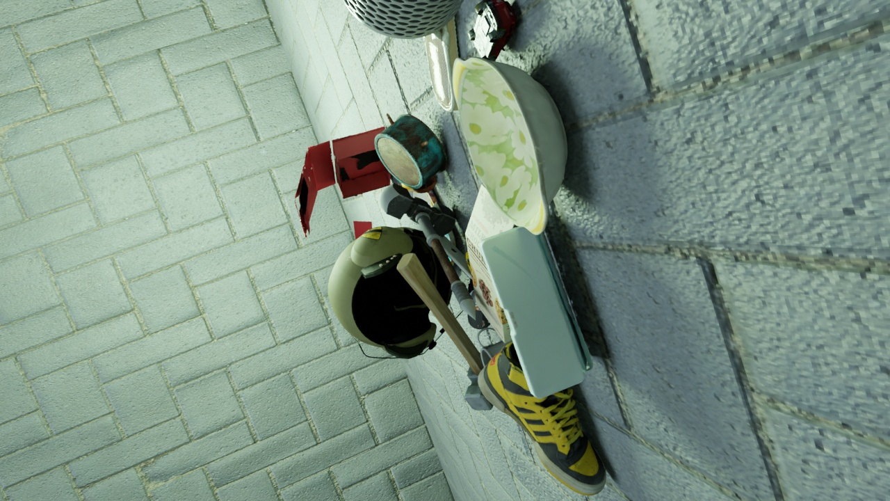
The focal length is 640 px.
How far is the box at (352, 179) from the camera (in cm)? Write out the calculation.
Edges: (294, 195), (388, 171)
Real size across the line of sight ≈ 22.6 cm
Size in pixels = √((388 − 294)² + (195 − 171)²) = 97 px
Depth = focal length × real size / size in pixels = 640 × 22.6 / 97 = 149.1 cm
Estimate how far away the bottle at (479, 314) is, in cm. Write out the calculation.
Edges: (471, 291), (487, 327)
Real size across the line of sight ≈ 7.2 cm
Size in pixels = √((487 − 471)² + (327 − 291)²) = 39 px
Depth = focal length × real size / size in pixels = 640 × 7.2 / 39 = 118.2 cm
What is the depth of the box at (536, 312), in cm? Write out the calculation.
Edges: (507, 230), (565, 389)
Real size across the line of sight ≈ 20.2 cm
Size in pixels = √((565 − 507)² + (389 − 230)²) = 169 px
Depth = focal length × real size / size in pixels = 640 × 20.2 / 169 = 76.5 cm
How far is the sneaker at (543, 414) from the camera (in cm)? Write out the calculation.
Edges: (494, 355), (604, 485)
Real size across the line of sight ≈ 24.2 cm
Size in pixels = √((604 − 494)² + (485 − 355)²) = 170 px
Depth = focal length × real size / size in pixels = 640 × 24.2 / 170 = 91.1 cm
